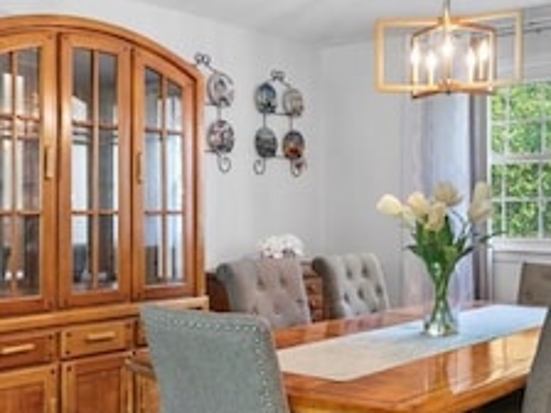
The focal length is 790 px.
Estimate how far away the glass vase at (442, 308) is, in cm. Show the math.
Endpoints: (440, 271), (440, 337)
True size ≈ 24.2 cm
Apparent size = 337 - 271 = 66 px
Depth = focal length · true size / apparent size = 790 · 24.2 / 66 = 289.7 cm
